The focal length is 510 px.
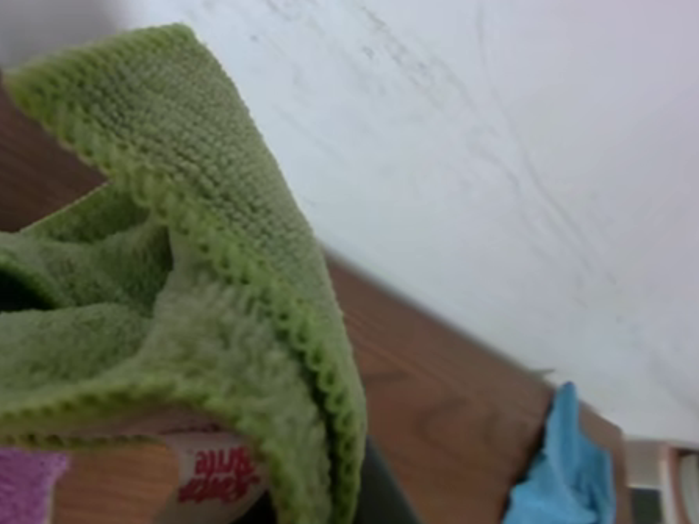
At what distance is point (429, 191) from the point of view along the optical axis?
0.39 metres

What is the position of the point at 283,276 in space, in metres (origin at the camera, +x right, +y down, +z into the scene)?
(-0.010, 0.002, 0.080)

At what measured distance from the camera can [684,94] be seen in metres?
0.30

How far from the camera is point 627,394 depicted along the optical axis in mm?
841

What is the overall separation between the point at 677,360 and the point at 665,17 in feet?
1.83

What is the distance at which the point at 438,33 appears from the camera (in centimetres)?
26.9

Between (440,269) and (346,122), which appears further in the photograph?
(440,269)

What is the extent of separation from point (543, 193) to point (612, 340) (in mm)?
333

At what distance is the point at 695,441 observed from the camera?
1.14 meters

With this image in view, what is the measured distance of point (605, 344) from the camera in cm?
64.4

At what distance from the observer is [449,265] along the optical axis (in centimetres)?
47.8

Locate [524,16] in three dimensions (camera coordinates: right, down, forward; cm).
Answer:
(8.7, -12.3, 25.9)

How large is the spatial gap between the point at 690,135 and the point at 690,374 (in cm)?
53.7

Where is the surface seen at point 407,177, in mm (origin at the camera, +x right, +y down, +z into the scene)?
(41, -61, 370)

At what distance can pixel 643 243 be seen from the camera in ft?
1.42

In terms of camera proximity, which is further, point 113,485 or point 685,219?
point 685,219

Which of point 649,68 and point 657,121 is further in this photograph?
point 657,121

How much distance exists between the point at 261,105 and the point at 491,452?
0.45 m

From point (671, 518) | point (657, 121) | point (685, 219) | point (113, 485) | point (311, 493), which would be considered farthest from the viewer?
point (671, 518)

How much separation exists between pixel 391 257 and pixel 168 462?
263mm

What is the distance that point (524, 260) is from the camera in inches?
18.44

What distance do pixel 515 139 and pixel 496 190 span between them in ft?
0.17

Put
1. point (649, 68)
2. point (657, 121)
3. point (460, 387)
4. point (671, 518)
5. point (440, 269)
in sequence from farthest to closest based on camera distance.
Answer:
point (671, 518) → point (460, 387) → point (440, 269) → point (657, 121) → point (649, 68)
